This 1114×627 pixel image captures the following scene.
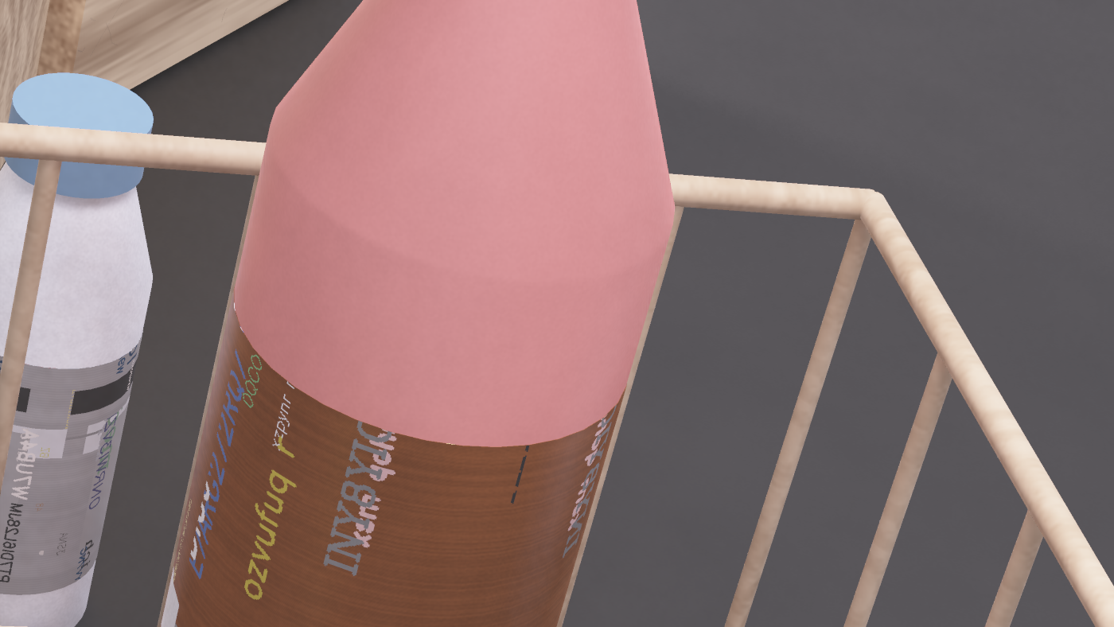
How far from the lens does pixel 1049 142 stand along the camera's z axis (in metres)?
1.140

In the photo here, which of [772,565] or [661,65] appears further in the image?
[661,65]

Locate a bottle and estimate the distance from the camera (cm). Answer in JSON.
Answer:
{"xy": [69, 350], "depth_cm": 76.3}

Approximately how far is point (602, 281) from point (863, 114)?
0.504 meters

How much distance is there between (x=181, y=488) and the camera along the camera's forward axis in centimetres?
87.1

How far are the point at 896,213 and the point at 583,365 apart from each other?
0.445 metres

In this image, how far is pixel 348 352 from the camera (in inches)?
25.00

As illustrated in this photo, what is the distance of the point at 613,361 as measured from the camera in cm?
65.1

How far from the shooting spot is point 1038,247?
1.078m

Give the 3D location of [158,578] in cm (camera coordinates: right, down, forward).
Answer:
(-9.4, 6.2, 83.8)

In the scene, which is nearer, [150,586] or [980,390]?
[980,390]

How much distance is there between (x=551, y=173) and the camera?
0.622 metres

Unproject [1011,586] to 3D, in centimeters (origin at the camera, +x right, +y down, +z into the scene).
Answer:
(8.9, 5.4, 70.0)

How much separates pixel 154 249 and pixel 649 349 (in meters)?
0.137

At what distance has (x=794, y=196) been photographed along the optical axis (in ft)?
2.520

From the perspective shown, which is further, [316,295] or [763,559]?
[763,559]

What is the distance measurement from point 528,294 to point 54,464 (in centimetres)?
18.9

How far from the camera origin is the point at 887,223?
30.14 inches
